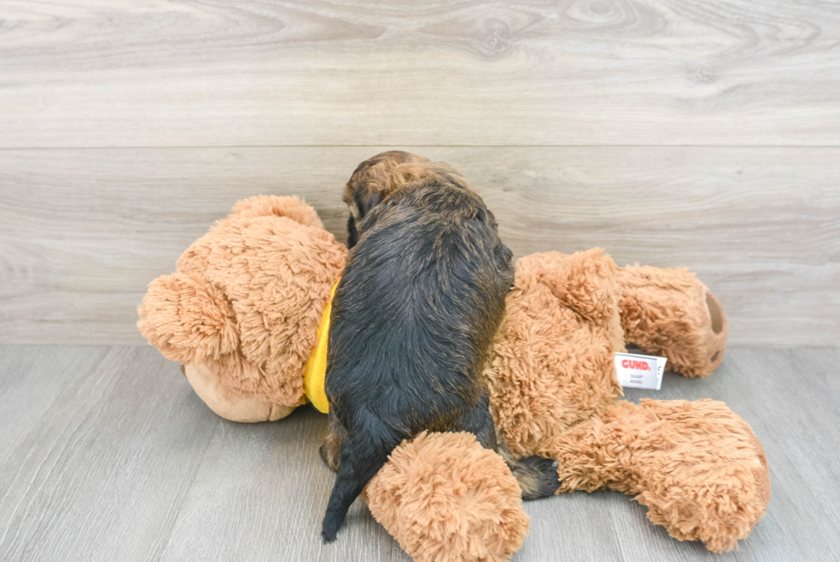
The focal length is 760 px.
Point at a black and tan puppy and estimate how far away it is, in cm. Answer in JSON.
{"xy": [414, 324], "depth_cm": 50.7}
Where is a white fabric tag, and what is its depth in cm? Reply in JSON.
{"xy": [639, 371], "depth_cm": 64.5}
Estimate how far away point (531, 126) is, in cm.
63.5
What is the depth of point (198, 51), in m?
0.616
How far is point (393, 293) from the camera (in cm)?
51.3
